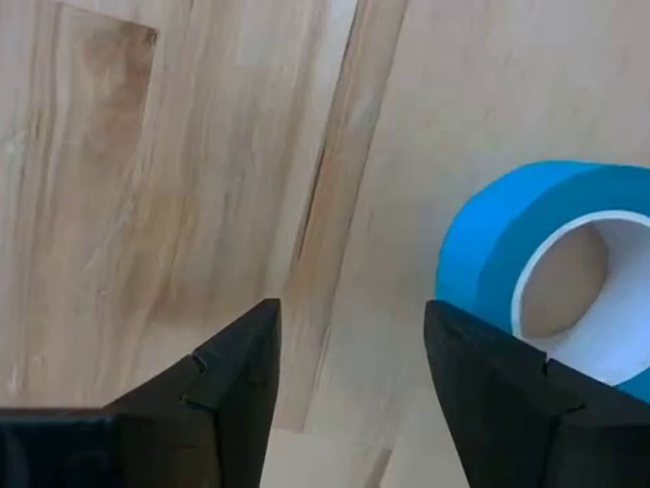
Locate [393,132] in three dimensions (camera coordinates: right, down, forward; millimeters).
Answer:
(18, -30, 118)

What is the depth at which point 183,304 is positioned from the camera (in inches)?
4.70

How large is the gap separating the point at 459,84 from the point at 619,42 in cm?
4.7

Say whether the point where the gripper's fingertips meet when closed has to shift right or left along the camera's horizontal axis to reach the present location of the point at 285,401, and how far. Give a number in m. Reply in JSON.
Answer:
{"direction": "left", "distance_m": 0.019}

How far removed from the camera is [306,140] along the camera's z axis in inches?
4.54

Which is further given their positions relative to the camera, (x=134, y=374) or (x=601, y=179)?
(x=134, y=374)

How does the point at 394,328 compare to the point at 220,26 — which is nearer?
the point at 220,26

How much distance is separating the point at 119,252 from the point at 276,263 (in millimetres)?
42

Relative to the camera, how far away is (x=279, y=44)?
11.0 cm

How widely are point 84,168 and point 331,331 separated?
0.259ft

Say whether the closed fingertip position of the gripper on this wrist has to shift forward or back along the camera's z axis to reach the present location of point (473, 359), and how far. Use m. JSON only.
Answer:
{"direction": "back", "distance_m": 0.032}

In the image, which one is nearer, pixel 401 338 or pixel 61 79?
pixel 61 79

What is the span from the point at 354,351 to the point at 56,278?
3.32 inches

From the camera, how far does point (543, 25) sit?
0.12m

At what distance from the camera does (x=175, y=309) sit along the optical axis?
0.12 metres

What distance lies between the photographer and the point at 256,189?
0.381 feet

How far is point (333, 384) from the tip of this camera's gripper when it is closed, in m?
0.03

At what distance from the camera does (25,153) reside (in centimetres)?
10.6

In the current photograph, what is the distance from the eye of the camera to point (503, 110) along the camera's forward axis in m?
0.12

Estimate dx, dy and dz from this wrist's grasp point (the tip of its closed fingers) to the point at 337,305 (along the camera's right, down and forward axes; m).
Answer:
(-0.003, -0.002, 0.016)

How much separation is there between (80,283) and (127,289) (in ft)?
0.04

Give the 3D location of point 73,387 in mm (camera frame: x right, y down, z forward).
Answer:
(-71, 40, 120)

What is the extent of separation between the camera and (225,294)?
0.396 feet

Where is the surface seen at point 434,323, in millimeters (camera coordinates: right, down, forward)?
(23, 17, 95)

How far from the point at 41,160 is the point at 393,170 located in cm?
9.1
